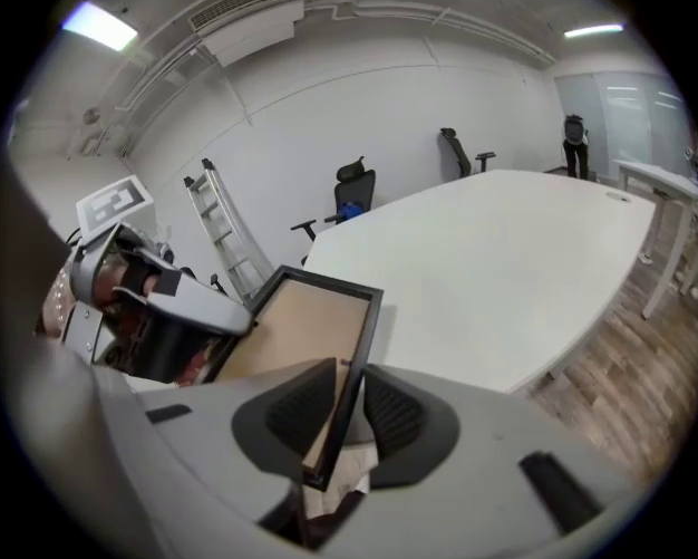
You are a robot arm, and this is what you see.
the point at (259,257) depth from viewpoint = 1.97 m
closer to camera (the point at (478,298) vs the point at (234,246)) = the point at (478,298)
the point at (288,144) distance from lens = 1.52 m
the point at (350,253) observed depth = 0.33 m
